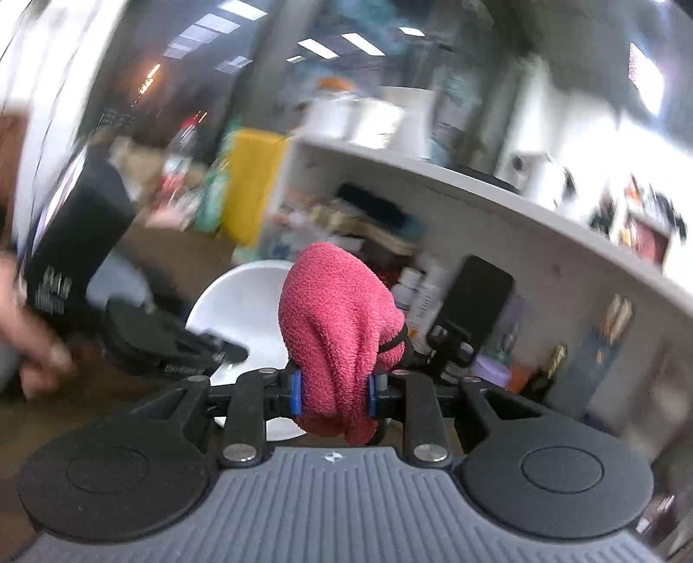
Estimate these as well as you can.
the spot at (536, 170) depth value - 79 in
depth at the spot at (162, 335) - 6 in
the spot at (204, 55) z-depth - 32 in
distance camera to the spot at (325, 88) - 19 in
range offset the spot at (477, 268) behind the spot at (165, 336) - 7 in
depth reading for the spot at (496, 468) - 2 in
